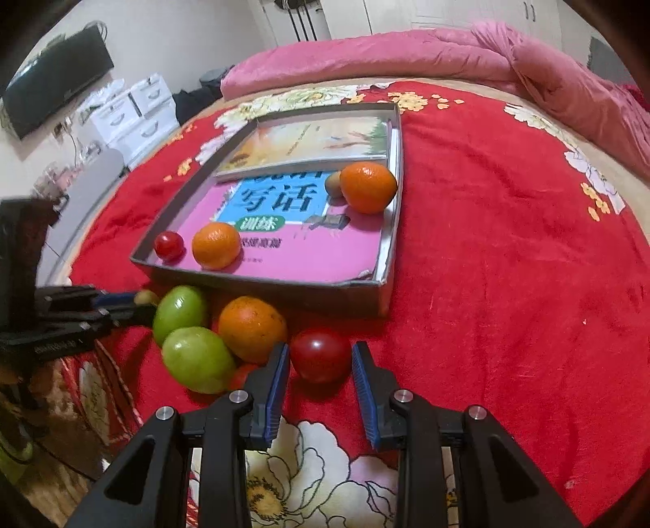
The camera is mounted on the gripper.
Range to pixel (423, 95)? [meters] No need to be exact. 0.30
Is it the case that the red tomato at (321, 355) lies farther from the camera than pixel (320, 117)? Nope
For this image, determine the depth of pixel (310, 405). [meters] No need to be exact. 0.13
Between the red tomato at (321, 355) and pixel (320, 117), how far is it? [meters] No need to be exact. 0.34
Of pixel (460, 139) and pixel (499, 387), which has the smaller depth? pixel (499, 387)
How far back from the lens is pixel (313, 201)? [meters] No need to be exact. 0.21
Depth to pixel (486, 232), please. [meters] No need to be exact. 0.15
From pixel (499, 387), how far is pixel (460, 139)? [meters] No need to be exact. 0.26
